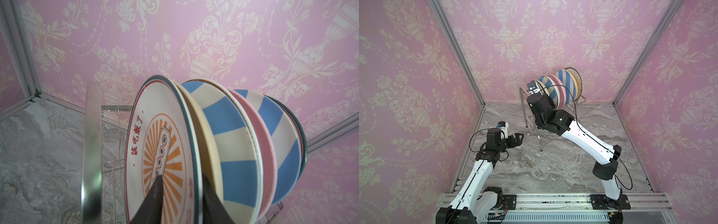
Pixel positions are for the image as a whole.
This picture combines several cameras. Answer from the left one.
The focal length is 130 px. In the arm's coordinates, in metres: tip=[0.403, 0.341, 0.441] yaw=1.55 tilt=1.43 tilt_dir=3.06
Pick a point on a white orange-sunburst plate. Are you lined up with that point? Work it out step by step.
White orange-sunburst plate: at (155, 135)
Where the gripper would land if lowered straight down: (180, 181)
Gap right in the image ≈ -0.020 m
Gap up in the image ≈ 0.073 m
Image right, in the arm's axes = (cos(yaw), sin(yaw)) = (cos(1.55), sin(1.55)) = (0.021, 1.000)
Image up, in the arm's axes = (-sin(yaw), cos(yaw)) = (-1.000, 0.021)
Move = gap right × image right + gap up × image up = -0.020 × (0.021, 1.000) + 0.073 × (-1.000, 0.021) = (-0.073, -0.018) m
Target = tip + move = (0.403, 0.341) + (-0.073, -0.018) = (0.330, 0.323) m
Distance to move = √((-0.073)² + (-0.018)²) = 0.075 m
Lined up (within 0.02 m)? 0.075 ≥ 0.02, so no
